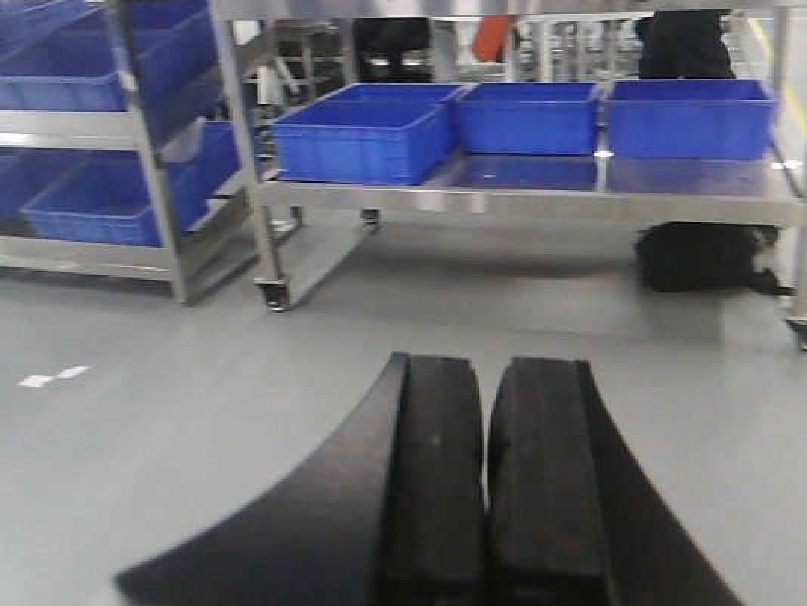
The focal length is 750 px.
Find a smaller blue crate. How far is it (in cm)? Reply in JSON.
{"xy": [371, 142], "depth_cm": 195.0}
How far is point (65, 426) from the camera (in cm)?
169.5
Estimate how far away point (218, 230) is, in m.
2.325
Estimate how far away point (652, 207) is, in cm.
177.9
